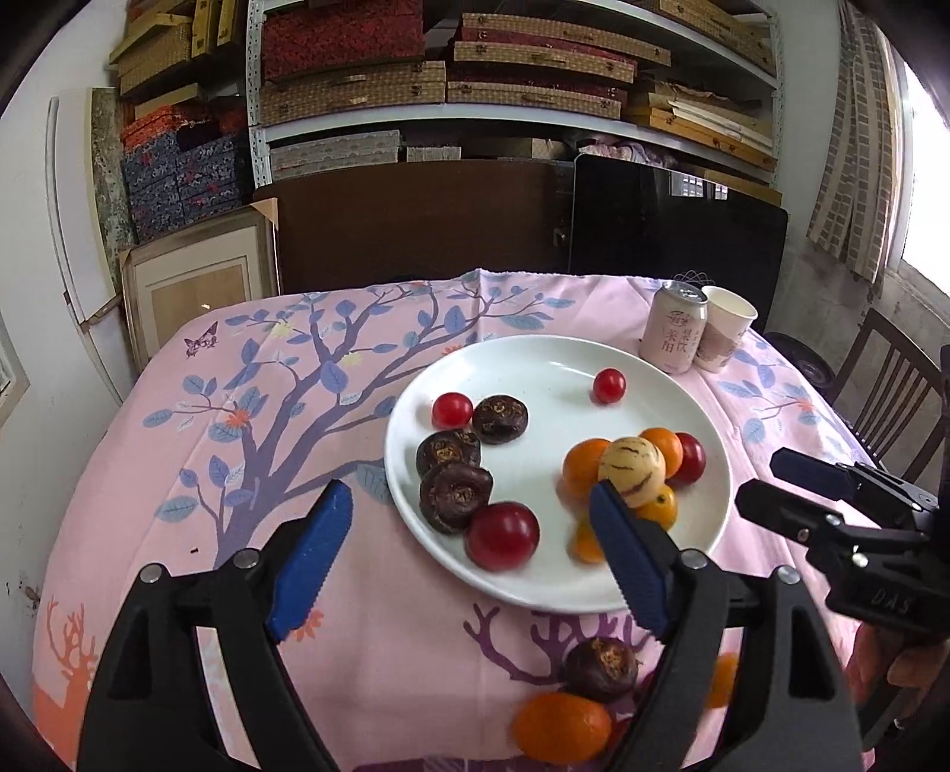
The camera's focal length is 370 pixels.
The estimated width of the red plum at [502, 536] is 4.1 cm.
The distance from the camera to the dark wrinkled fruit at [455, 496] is 20.3 cm.
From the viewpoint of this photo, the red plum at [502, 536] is 17.9 cm away.
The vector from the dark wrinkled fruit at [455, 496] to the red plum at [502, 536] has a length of 3.8 cm.
